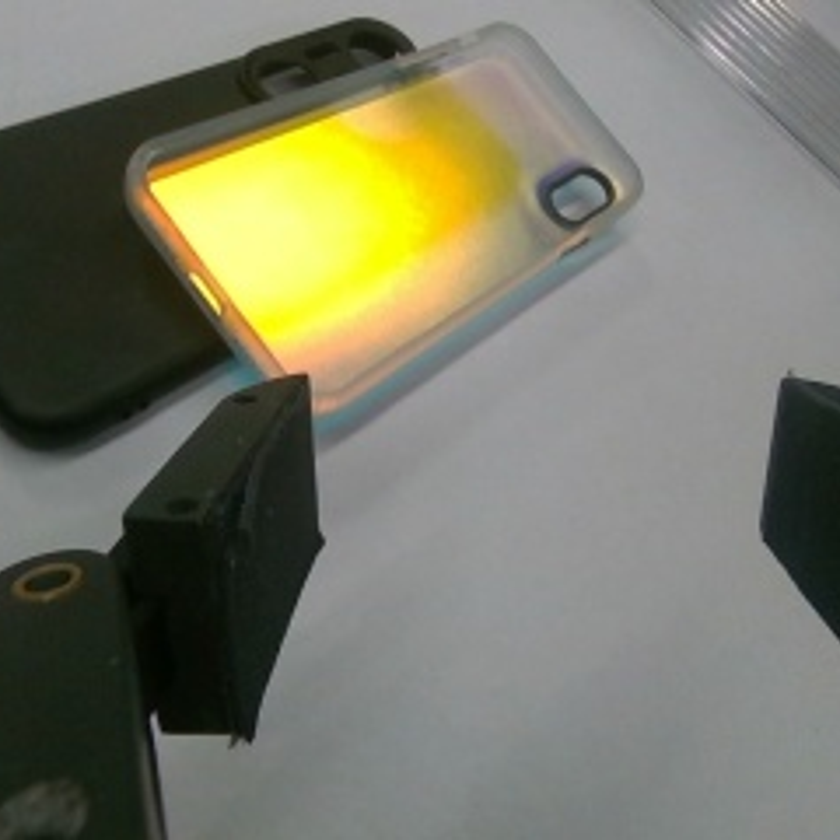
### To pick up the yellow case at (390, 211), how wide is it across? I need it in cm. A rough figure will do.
Around 8 cm across.

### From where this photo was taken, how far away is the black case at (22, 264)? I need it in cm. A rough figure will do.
It's 17 cm away.

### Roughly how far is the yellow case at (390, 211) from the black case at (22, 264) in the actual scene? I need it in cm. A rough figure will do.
About 9 cm.

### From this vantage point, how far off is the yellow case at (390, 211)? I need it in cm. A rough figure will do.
The depth is 21 cm.

